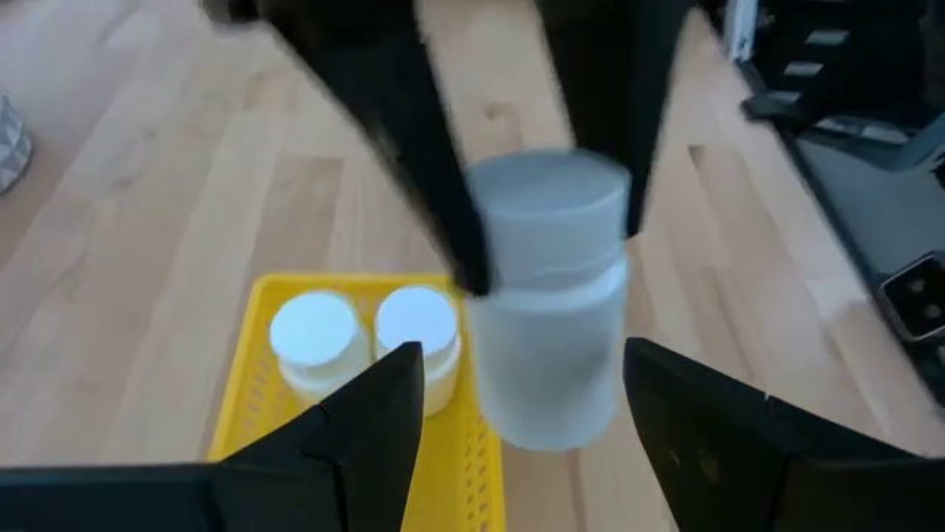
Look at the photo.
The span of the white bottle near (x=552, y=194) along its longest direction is 8 centimeters.
